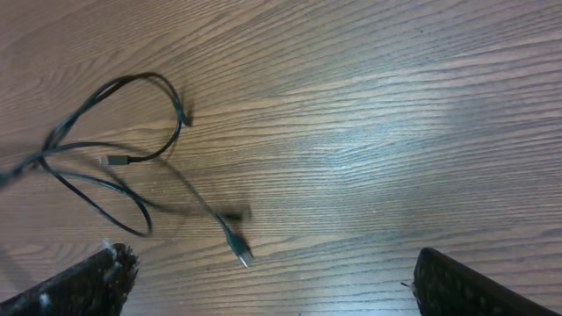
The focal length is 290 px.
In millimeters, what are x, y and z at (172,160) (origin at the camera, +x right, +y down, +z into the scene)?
(-144, 5, 386)

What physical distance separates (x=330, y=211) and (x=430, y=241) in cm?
10.0

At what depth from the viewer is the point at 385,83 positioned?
294 millimetres

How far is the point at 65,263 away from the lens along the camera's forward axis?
0.456 meters

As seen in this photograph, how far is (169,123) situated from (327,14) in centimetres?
24.5

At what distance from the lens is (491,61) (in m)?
0.262

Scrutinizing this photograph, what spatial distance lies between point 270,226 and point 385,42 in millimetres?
239

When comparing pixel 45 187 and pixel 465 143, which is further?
pixel 45 187

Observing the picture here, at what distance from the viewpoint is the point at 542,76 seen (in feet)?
0.816

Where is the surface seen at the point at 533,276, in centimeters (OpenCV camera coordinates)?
(22.3, 10.5, 24.7)

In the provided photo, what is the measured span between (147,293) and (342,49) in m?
0.410

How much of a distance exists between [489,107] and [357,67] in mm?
129

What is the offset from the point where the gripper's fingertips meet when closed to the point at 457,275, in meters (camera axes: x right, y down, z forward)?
(0.049, -0.003, -0.018)

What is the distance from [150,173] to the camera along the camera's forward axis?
0.398 metres

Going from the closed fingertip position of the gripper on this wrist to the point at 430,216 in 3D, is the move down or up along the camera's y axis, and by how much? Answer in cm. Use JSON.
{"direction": "down", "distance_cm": 2.3}

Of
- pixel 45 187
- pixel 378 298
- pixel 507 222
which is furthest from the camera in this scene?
pixel 45 187

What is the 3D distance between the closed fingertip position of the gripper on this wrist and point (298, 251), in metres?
0.239

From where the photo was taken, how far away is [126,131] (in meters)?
0.417

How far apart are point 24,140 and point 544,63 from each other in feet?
2.406

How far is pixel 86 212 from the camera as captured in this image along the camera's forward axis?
0.442 metres

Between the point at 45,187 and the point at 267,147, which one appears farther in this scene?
the point at 45,187

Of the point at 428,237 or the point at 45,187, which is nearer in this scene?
the point at 428,237

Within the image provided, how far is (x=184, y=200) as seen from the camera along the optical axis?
37.8 cm

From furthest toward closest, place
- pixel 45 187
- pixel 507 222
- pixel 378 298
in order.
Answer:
1. pixel 45 187
2. pixel 378 298
3. pixel 507 222

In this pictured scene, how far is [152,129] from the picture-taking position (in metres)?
0.400

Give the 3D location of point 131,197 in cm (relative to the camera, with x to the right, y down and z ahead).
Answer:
(-21.3, 5.8, 41.0)

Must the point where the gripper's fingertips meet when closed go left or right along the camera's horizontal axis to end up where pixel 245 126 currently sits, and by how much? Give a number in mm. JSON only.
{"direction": "left", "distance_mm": 40}
